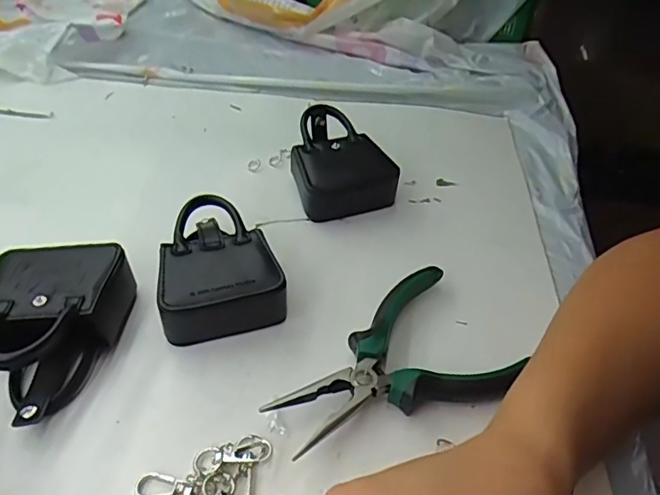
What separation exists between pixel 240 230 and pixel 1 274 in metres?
0.145

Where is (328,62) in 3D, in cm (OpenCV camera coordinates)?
(-0.2, -22.3, 64.7)

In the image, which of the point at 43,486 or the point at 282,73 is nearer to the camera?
the point at 43,486

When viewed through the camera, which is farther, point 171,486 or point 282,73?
point 282,73

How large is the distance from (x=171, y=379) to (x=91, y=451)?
55 millimetres

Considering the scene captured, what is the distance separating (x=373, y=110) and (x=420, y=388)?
0.351 meters

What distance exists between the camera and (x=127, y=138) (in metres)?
0.532

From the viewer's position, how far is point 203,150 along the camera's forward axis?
0.518 metres

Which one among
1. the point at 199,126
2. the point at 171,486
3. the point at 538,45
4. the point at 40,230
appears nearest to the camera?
the point at 171,486

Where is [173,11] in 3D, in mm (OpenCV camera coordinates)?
(-219, -331, 752)

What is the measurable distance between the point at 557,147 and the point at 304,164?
0.841 feet

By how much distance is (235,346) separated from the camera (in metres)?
0.336

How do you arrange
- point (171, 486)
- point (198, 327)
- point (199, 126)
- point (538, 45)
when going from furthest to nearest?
1. point (538, 45)
2. point (199, 126)
3. point (198, 327)
4. point (171, 486)

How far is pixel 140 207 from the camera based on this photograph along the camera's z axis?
56.6 cm

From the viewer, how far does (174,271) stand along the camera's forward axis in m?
0.331

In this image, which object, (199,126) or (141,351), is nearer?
(141,351)

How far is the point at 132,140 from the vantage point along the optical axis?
53.2 cm

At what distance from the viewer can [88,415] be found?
0.297 m

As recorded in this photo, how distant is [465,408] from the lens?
30.5 cm

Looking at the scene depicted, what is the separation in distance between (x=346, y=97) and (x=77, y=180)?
0.294 metres

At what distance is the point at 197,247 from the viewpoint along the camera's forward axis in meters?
0.350

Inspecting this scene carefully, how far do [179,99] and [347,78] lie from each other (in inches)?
7.88

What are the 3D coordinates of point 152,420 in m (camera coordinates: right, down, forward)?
(-0.097, 0.095, 0.294)
